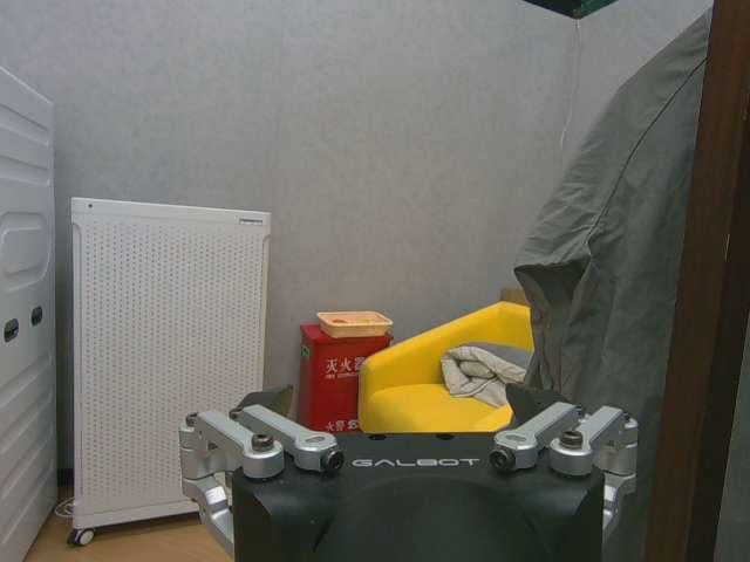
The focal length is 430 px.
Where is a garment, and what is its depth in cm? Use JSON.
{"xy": [477, 371], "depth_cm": 159.5}
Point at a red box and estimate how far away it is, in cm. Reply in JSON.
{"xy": [332, 360], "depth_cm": 162.6}
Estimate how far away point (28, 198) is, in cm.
109.6
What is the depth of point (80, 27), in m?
1.317
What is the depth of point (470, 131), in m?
1.827
